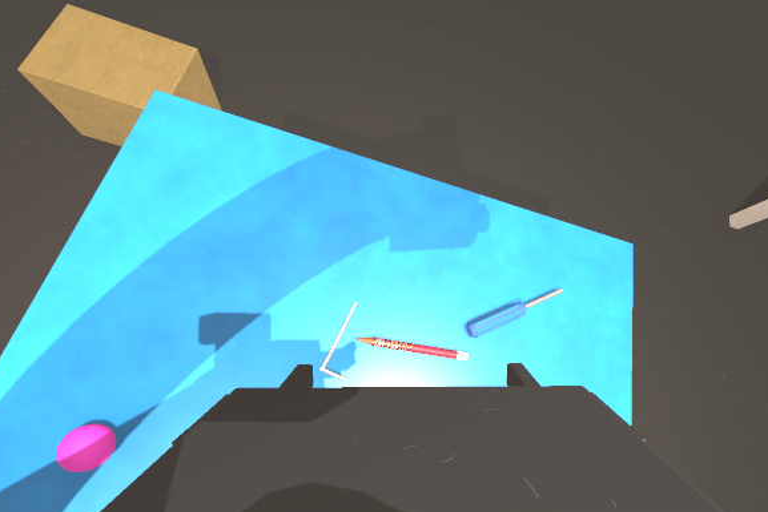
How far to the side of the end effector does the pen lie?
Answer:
right: 5 mm
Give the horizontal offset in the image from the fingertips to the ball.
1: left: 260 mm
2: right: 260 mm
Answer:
1
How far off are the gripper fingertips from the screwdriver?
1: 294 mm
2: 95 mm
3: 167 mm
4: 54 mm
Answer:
1
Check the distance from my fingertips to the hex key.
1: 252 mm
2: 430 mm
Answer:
1
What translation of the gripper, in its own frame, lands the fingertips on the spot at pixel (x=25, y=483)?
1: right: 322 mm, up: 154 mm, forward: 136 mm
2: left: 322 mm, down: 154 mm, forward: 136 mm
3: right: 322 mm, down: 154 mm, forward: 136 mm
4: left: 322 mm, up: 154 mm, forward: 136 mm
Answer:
2
